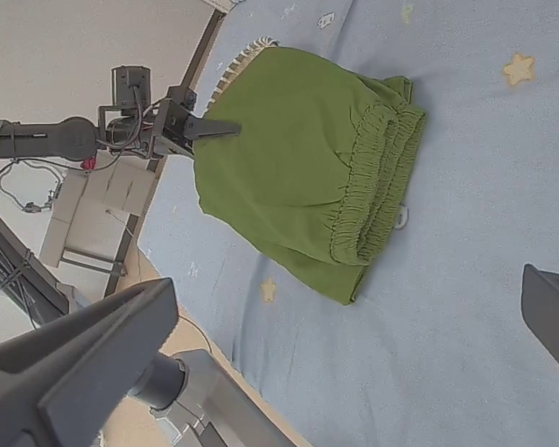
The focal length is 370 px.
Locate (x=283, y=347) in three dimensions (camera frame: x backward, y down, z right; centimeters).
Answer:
(-49.6, 15.9, 0.3)

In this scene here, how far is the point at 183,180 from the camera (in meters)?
1.063

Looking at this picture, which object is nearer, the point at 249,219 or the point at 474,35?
the point at 474,35

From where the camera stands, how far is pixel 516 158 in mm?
279

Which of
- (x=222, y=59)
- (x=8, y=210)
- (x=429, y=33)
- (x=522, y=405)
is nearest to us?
(x=522, y=405)

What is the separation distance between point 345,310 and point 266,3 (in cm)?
92.4

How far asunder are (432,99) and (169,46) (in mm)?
3531

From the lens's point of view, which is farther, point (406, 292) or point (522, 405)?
point (406, 292)

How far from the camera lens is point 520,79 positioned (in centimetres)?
28.2

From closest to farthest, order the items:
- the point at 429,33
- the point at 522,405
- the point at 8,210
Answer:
1. the point at 522,405
2. the point at 429,33
3. the point at 8,210

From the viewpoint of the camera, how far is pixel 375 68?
46.9cm

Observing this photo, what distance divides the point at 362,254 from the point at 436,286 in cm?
8.5

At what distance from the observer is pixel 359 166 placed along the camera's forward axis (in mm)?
376

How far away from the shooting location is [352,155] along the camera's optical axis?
38.0 centimetres

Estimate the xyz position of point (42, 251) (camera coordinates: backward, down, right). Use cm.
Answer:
(-317.5, 35.0, -208.3)

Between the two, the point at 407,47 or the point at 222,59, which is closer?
the point at 407,47

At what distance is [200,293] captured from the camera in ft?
2.511

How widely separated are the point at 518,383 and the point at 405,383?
0.349 ft

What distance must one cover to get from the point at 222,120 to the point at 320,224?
0.627ft

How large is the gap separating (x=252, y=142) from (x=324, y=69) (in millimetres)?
124

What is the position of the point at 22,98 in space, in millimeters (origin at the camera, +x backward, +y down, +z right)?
(-2902, -929, -2312)

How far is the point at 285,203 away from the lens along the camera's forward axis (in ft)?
1.373

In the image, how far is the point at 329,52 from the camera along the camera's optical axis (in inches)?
22.64
